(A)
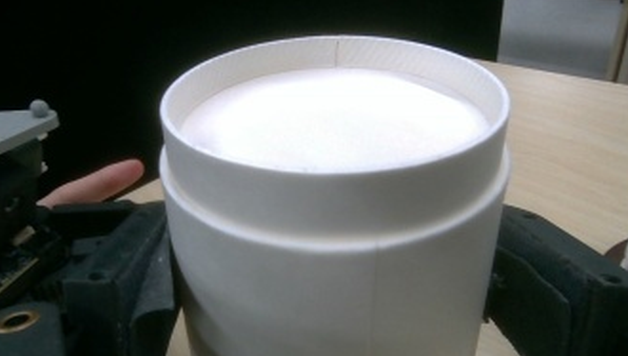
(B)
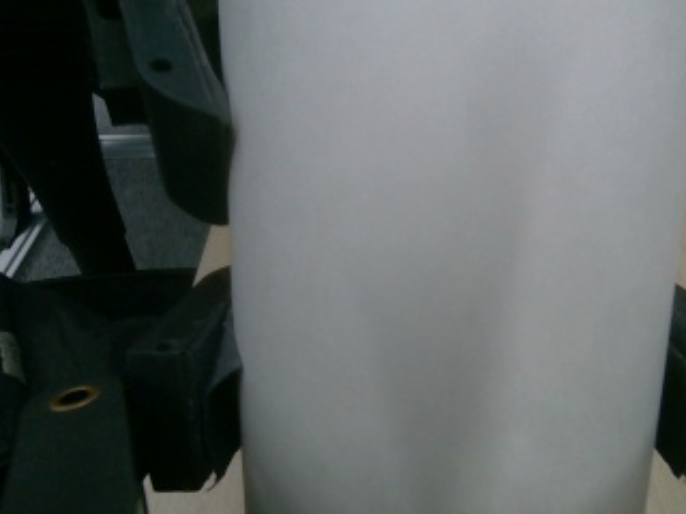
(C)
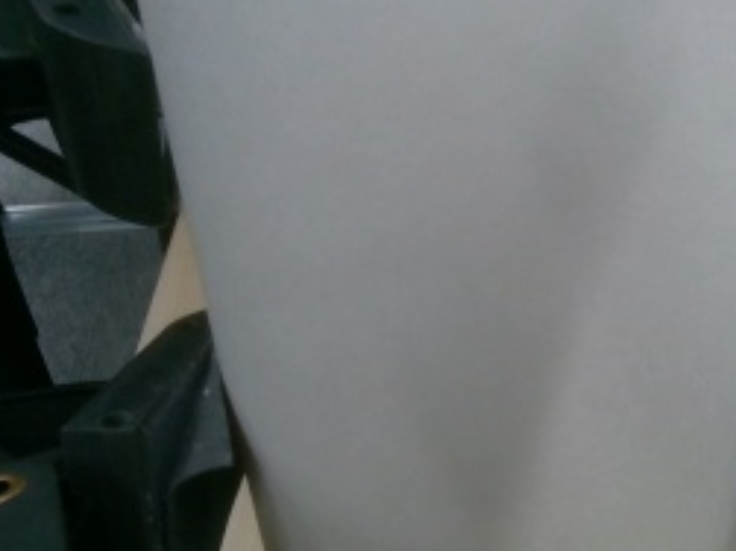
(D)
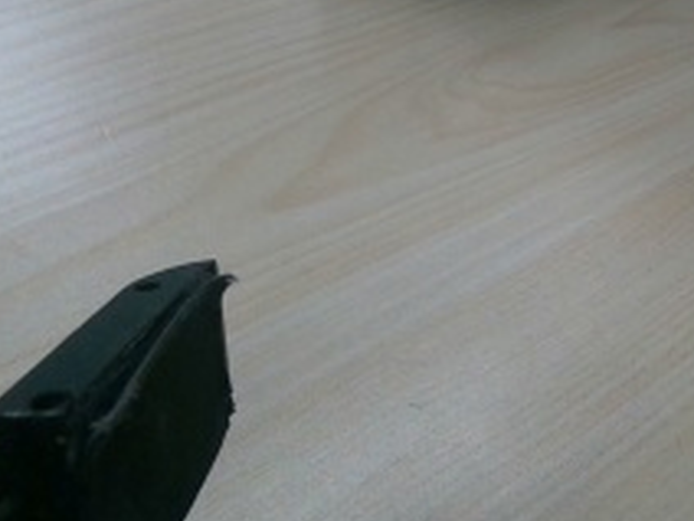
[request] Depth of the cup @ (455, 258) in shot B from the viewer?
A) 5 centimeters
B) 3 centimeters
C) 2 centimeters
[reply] A
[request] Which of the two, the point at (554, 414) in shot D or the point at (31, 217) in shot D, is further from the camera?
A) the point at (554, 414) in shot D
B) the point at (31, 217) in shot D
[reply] B
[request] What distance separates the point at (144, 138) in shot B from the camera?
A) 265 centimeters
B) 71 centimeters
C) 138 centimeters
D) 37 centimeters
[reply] C
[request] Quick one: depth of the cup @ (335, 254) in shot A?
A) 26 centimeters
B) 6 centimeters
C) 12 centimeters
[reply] B
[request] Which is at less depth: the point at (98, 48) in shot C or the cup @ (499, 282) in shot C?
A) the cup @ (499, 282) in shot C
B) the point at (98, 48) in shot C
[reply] A
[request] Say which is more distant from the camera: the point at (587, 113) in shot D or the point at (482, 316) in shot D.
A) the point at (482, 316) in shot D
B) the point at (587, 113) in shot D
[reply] B
